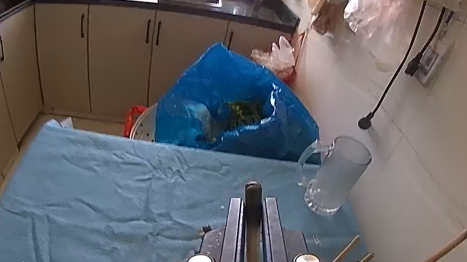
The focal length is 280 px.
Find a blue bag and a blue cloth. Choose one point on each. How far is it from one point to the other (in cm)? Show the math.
Blue bag: at (193, 113), depth ≈ 78.5 cm
Blue cloth: at (91, 208), depth ≈ 41.0 cm
Offset across the image ≈ 21.2 cm
Depth offset = 78.5 − 41.0 = 37.5 cm
Distance = √(offset across the image² + depth offset²) = √(21.2² + 37.5²) = 43.1 cm
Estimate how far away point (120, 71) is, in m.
1.40
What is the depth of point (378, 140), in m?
0.69
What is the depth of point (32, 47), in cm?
116.3
